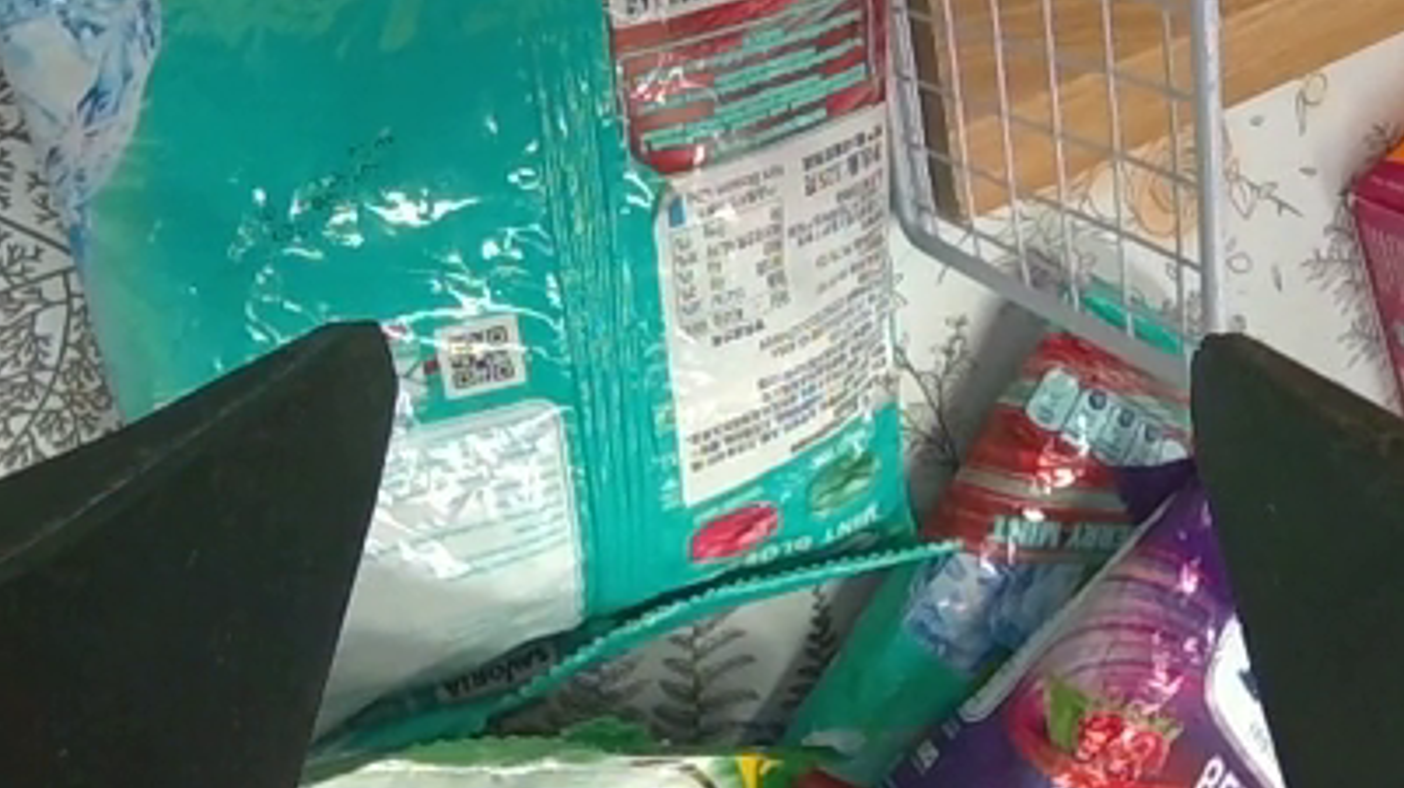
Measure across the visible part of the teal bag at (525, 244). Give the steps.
Physical span ≈ 12.3 cm
Edges: (95, 329), (886, 174)
Span in pixels = √((886 − 95)² + (329 − 174)²) = 806 px
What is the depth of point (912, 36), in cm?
24.8
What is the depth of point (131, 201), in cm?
17.6
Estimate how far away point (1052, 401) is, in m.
0.276
